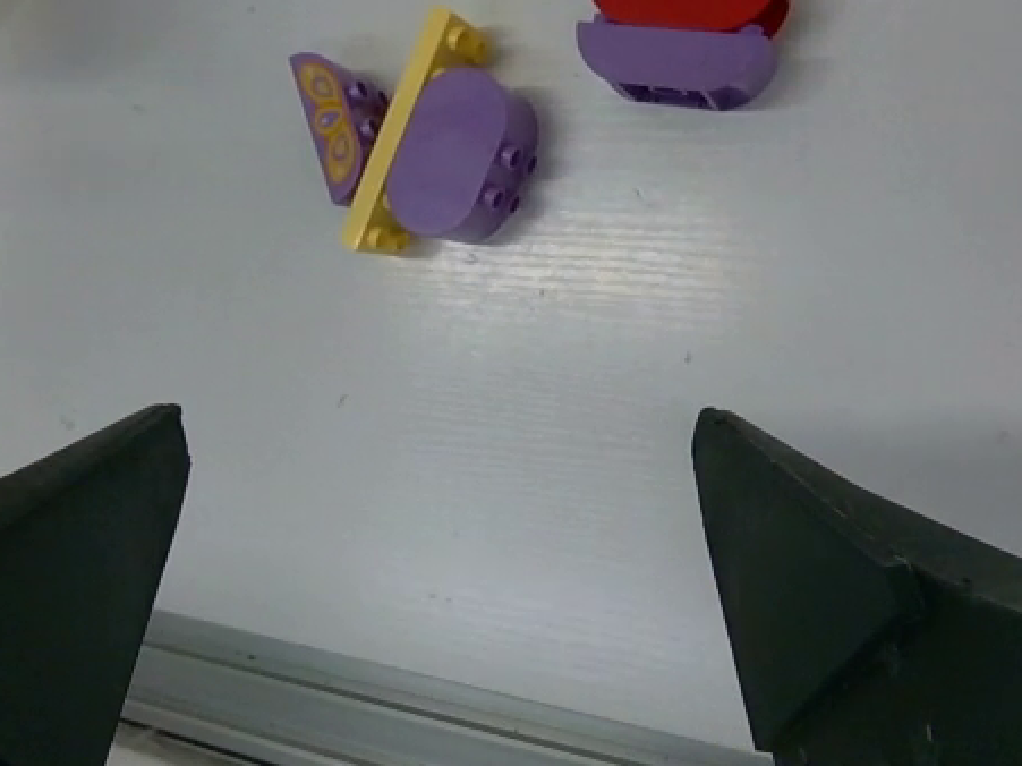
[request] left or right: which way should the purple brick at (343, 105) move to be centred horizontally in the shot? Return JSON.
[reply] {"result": "right"}
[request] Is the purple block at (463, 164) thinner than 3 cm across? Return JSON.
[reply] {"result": false}
